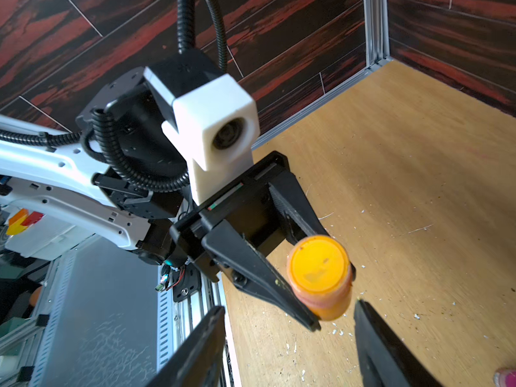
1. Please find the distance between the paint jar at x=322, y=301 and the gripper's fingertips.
The paint jar is 0.9 inches away.
